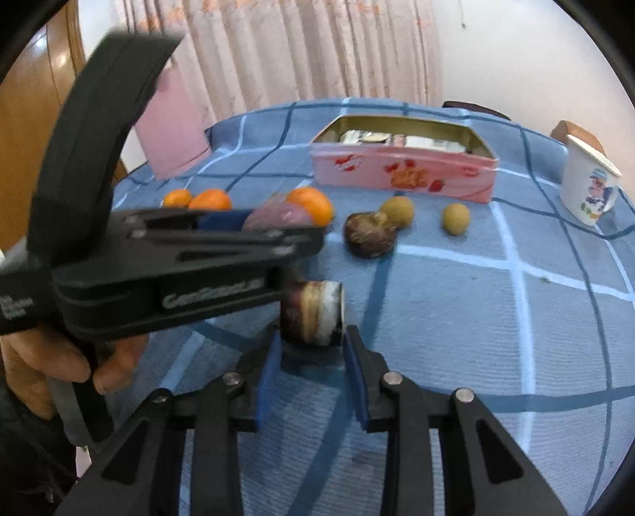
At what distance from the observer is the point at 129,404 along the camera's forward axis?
116 millimetres

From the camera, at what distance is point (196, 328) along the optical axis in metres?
0.154

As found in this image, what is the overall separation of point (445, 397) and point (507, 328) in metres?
0.089

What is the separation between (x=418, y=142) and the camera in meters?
0.299

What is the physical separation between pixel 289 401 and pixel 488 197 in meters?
0.250

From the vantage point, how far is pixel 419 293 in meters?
0.144

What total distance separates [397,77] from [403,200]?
1.993 m

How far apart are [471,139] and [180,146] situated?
49.6cm

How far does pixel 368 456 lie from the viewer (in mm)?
87

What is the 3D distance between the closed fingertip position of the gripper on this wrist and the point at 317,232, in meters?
0.062

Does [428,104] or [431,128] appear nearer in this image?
[431,128]

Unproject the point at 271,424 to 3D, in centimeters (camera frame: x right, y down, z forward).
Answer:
(-2.0, 7.8, 10.6)

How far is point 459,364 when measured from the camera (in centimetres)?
10.8

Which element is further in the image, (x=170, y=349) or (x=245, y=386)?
(x=170, y=349)

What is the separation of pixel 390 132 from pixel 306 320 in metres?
0.330

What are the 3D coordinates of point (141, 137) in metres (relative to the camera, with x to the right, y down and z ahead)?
(-0.335, -0.266, 0.341)

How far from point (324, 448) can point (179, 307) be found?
92 mm

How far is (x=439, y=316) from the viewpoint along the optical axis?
130 mm

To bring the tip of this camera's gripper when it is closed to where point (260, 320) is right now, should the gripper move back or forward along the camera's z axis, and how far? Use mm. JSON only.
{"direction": "forward", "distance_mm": 21}

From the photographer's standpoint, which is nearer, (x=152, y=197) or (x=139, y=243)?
(x=139, y=243)

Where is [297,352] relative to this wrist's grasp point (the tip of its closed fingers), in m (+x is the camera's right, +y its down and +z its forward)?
(-0.008, 0.009, 0.004)

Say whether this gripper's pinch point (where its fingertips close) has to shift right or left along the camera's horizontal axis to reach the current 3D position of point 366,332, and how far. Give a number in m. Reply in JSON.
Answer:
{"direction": "right", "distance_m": 0.031}

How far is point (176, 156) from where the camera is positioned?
38.2 cm

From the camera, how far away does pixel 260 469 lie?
89 mm

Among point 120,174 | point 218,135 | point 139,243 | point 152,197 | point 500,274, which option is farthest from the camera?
point 120,174

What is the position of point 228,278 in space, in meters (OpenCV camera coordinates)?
(-0.025, 0.002, 0.072)

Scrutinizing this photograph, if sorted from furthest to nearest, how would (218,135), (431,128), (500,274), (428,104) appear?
1. (428,104)
2. (218,135)
3. (431,128)
4. (500,274)
